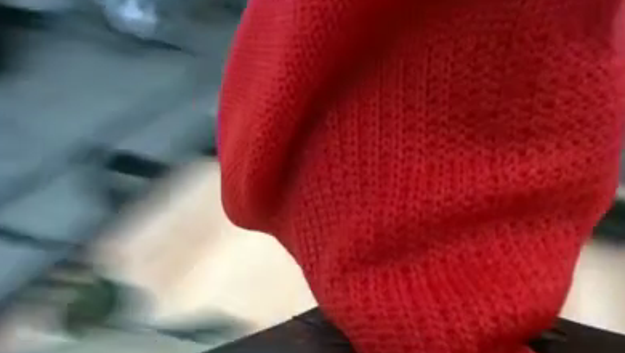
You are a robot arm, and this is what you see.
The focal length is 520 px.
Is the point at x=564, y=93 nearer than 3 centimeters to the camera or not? No.
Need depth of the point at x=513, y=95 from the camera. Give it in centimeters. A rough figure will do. It's about 7 centimeters away.
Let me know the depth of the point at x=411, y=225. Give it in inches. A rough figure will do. About 3 inches.
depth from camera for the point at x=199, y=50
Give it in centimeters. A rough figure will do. Maybe 409 centimeters.
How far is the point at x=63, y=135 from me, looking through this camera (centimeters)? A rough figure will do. It's 277 centimeters away.
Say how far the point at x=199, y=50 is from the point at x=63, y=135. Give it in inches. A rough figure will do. It's about 62 inches.
